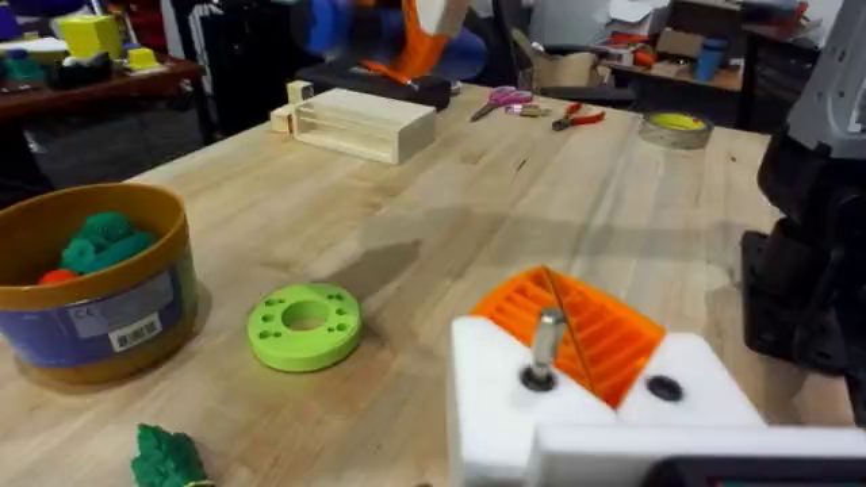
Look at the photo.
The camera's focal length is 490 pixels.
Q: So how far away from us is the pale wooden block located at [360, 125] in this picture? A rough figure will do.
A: 69 cm
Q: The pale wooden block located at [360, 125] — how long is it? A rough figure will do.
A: 21 cm
